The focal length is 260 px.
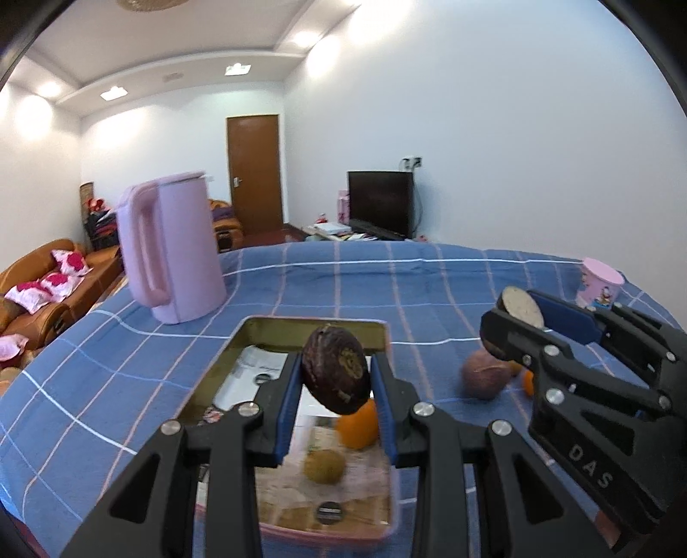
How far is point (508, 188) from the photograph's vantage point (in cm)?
102.6

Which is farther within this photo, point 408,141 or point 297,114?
point 297,114

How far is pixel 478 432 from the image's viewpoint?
66 millimetres

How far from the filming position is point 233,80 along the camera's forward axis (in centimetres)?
289.2

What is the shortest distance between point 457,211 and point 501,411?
1440 millimetres

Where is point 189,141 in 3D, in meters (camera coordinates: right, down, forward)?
(-2.234, -2.323, 3.071)

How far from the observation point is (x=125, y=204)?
0.709 feet

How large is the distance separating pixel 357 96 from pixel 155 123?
3.167 metres

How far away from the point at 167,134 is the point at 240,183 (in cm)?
152.9

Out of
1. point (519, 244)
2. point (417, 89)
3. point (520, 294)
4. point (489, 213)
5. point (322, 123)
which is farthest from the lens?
point (322, 123)

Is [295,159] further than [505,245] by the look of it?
Yes

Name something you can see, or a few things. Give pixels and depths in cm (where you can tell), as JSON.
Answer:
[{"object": "tall pink kettle", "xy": [171, 253], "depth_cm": 30.3}, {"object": "brownish-green fruit", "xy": [324, 465], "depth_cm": 14.0}, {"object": "gold-lined tray", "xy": [309, 322]}, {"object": "reddish fruit", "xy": [482, 376], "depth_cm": 18.9}]

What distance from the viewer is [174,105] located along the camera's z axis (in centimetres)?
268.6

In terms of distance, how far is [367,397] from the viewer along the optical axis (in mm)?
110

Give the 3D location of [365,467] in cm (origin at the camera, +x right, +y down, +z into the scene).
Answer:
(2.1, 12.4, 15.8)

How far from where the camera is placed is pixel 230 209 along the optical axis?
10.689ft

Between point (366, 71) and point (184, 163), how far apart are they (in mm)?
2990

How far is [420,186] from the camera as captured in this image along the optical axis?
1.598 meters
